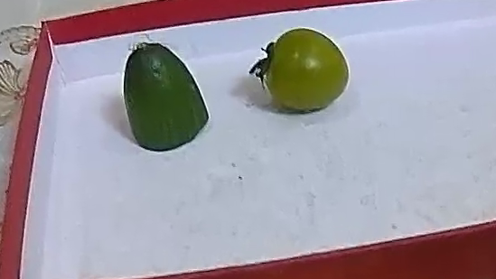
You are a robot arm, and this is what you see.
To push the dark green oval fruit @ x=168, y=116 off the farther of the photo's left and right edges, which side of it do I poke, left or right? Left
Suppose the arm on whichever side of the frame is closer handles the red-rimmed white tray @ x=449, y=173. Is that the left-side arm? No
